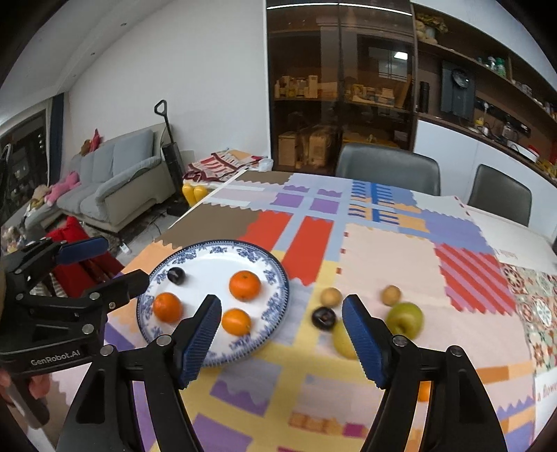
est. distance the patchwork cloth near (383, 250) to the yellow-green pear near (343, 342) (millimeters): 213
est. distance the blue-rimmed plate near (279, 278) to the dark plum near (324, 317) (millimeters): 89
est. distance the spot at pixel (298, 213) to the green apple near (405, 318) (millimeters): 312
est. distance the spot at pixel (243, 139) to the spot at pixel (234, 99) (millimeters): 355
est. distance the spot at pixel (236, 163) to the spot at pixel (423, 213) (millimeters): 1259
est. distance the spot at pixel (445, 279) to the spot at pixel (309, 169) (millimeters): 1167
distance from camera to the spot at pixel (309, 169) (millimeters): 1322
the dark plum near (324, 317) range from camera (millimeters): 224
